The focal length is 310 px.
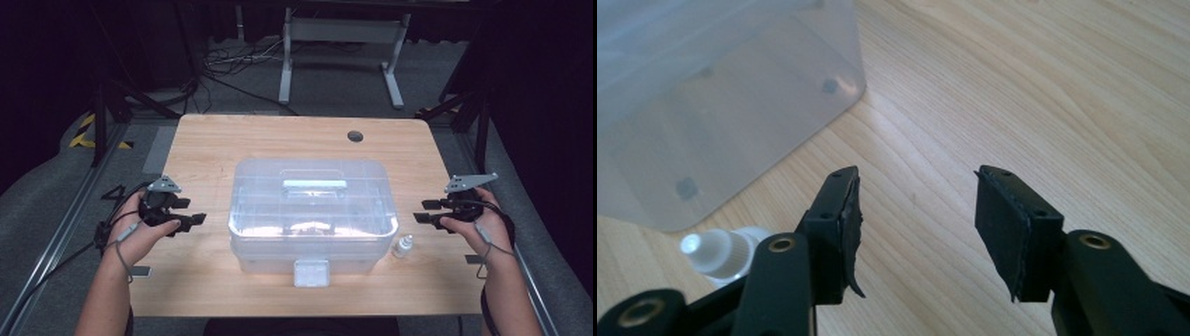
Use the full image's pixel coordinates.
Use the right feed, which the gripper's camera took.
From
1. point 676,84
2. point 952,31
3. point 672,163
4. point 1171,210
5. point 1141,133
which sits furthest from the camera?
point 952,31

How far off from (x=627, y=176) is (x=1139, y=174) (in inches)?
10.88

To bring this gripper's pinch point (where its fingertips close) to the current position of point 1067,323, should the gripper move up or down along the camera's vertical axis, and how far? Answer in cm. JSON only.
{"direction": "down", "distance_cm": 2.7}

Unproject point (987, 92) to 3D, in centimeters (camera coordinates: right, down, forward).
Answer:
(6.8, -5.4, 21.9)

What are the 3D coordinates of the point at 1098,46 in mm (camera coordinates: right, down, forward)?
(157, -93, 231)

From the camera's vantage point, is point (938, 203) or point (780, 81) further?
point (938, 203)

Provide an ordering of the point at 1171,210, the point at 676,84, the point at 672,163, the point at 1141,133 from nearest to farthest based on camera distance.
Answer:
the point at 676,84 < the point at 672,163 < the point at 1171,210 < the point at 1141,133

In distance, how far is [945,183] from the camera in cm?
19.1

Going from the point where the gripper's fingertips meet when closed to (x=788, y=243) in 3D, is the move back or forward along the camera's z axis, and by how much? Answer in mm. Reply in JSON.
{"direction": "back", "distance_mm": 43}

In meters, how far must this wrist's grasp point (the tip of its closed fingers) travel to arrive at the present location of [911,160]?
0.088

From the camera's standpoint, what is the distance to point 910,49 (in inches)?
9.48

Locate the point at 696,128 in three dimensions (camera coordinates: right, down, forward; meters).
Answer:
(-0.092, -0.019, 0.142)

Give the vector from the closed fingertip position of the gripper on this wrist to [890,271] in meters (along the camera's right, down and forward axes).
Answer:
(-0.010, 0.052, 0.058)

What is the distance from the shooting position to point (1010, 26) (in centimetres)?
24.6

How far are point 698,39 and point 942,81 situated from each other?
157 millimetres

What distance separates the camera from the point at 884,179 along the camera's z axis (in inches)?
7.64

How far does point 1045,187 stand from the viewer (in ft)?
0.610

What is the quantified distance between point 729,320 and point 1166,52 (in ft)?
1.019

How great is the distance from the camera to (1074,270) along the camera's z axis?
6.2cm

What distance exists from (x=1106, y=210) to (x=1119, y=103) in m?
0.082

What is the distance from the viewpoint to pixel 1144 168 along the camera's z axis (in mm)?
188

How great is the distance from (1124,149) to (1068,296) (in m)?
0.174

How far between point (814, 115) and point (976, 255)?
0.431 ft

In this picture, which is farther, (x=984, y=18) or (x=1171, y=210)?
(x=984, y=18)

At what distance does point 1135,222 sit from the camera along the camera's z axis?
17.4cm

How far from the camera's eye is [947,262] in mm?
171
